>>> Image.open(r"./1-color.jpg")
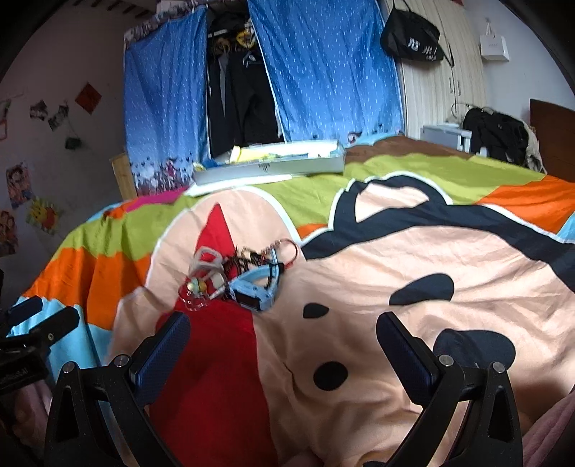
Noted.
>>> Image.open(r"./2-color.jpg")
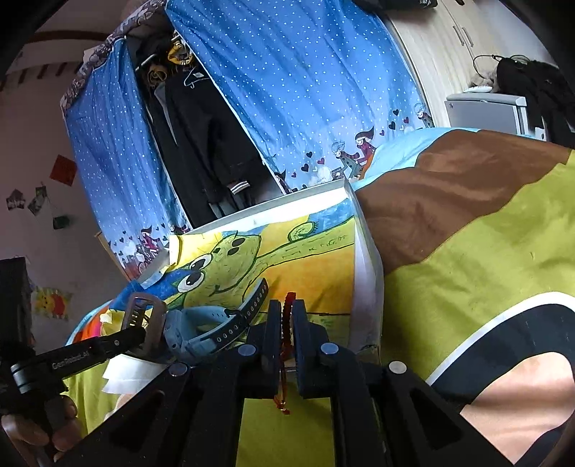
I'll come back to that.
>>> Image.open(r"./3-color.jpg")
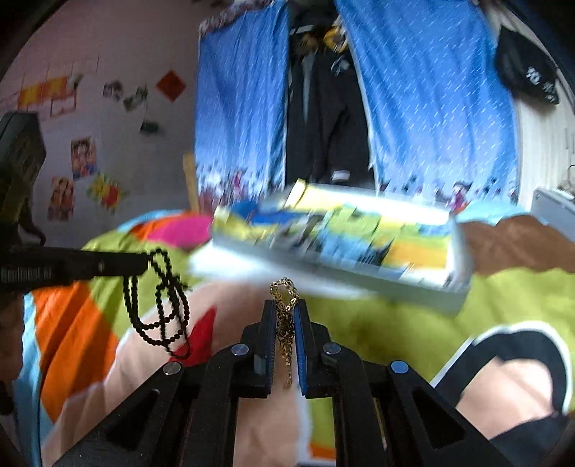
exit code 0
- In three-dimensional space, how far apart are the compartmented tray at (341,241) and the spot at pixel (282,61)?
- 95.7 cm
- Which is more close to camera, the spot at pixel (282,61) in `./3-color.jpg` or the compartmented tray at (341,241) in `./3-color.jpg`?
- the compartmented tray at (341,241) in `./3-color.jpg`
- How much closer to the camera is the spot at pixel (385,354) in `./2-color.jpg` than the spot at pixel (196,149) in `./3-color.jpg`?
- 101.1 cm
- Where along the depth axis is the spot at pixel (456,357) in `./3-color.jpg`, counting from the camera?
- 12.9 cm
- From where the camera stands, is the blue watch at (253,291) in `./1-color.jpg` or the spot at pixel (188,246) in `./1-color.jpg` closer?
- the blue watch at (253,291) in `./1-color.jpg`
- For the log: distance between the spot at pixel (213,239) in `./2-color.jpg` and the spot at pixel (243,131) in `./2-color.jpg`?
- 62.6 cm
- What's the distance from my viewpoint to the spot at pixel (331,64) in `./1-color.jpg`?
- 79.3 cm
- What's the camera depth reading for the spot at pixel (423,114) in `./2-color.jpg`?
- 53.7 cm
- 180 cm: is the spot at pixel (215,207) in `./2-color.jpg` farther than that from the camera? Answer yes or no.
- no
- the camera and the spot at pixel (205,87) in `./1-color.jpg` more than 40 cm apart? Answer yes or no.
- yes
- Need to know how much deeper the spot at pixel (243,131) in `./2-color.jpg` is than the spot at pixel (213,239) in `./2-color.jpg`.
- 42.3 cm
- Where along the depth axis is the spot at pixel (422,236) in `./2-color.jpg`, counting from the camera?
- 16.9 cm
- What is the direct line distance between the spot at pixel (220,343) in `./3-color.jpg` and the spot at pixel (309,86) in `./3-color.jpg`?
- 98.5 cm
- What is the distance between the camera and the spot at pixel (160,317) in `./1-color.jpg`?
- 23.2 cm
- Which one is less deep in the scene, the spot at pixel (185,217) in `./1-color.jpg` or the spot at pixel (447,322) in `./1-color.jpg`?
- the spot at pixel (447,322) in `./1-color.jpg`
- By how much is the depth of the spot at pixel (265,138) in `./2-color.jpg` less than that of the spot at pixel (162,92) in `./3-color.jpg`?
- 97.9 cm
